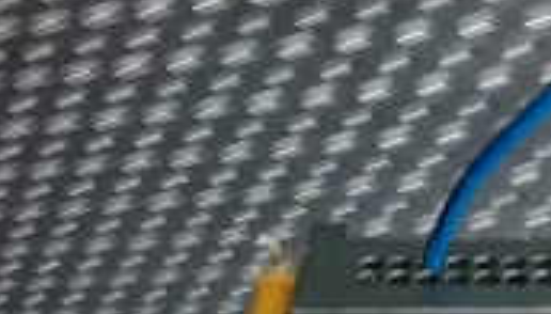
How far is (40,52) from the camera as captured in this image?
1.121 ft

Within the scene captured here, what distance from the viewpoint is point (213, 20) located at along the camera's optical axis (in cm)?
30.9

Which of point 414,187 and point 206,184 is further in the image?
point 206,184

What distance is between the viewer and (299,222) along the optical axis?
1.178 feet

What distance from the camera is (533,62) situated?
280 millimetres

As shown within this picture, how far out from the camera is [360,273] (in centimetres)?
12.4

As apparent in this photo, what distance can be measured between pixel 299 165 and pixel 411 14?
0.079m

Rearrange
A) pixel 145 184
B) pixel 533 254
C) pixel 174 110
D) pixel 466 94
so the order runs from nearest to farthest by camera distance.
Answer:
pixel 533 254 → pixel 466 94 → pixel 174 110 → pixel 145 184

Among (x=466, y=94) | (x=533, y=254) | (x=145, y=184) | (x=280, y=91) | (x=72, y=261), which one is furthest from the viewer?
(x=72, y=261)

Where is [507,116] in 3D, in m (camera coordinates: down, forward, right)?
(-0.013, 0.297, 0.073)

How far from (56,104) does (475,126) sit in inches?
5.86

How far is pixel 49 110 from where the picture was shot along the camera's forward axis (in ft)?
1.178

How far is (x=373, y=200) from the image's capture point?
340 mm

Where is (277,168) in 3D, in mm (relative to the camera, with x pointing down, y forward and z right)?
(4, 344, 1)

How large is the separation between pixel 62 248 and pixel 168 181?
7.2cm

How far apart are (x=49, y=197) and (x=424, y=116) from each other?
0.160m

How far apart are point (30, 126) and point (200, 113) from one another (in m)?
0.069

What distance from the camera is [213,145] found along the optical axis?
1.139ft

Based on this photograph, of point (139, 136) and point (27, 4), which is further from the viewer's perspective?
point (139, 136)

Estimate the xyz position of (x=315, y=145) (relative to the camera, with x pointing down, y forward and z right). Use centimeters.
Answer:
(-0.4, 33.2, 1.4)

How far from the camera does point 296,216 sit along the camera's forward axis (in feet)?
1.174

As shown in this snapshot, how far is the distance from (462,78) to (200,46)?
8.6 cm
